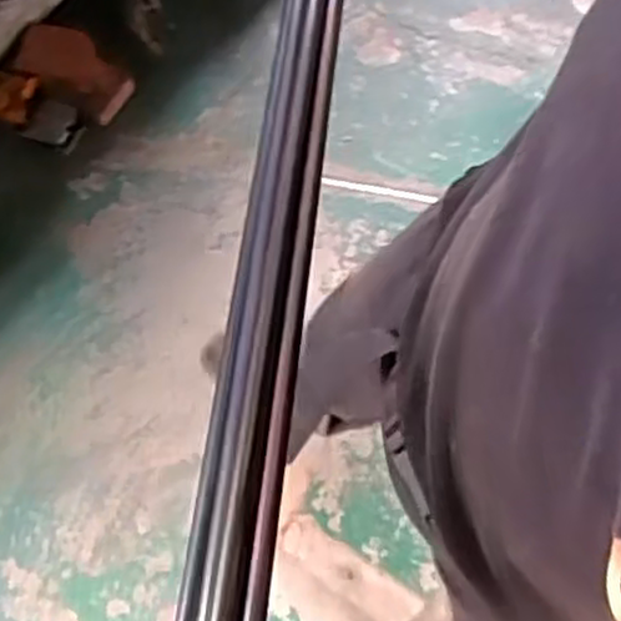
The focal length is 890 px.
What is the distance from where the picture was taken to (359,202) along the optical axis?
62.89 inches

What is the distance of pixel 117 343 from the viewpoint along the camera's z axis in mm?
1566

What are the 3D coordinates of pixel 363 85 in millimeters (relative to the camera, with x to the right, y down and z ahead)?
(103, -438, 1685)

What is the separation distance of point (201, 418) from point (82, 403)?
0.193m

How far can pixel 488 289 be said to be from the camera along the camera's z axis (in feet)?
1.150

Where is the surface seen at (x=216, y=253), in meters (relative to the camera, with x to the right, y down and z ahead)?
(-0.169, -0.104, 1.596)

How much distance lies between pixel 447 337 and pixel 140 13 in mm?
1382

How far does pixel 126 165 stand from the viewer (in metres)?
1.645

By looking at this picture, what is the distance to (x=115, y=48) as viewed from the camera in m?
1.688

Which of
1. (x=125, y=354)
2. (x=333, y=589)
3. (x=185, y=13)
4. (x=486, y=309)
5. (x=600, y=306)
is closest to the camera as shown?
(x=600, y=306)

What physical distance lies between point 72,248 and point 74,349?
175mm

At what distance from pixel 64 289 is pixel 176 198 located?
0.842 ft

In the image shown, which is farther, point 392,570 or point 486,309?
point 392,570

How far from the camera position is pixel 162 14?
1744 mm

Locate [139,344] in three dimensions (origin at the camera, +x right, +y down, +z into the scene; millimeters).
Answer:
(-299, 57, 1570)

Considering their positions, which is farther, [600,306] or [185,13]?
[185,13]

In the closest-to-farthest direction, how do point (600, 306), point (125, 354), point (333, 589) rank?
1. point (600, 306)
2. point (333, 589)
3. point (125, 354)

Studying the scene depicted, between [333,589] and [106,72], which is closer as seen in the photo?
[333,589]

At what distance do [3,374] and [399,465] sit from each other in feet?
3.974

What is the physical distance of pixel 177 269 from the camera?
1582 mm

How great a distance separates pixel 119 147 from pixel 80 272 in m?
0.263

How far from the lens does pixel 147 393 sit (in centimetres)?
149.1

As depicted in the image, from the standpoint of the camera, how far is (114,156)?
1.645m
